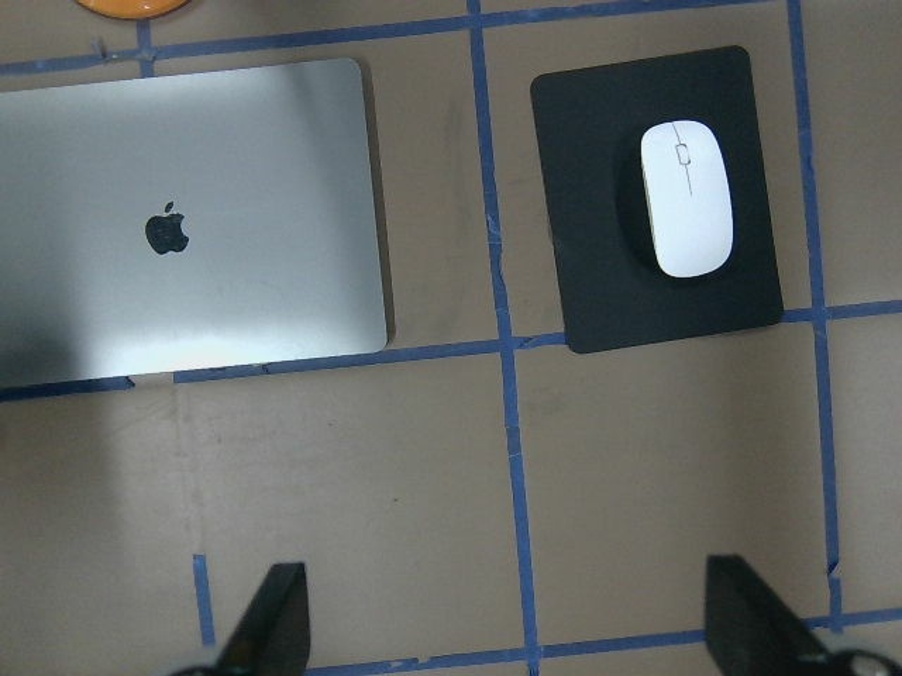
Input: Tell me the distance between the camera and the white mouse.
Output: 0.455 metres.
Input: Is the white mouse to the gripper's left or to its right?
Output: Right.
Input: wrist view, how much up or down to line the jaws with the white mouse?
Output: Up 0.143 metres.
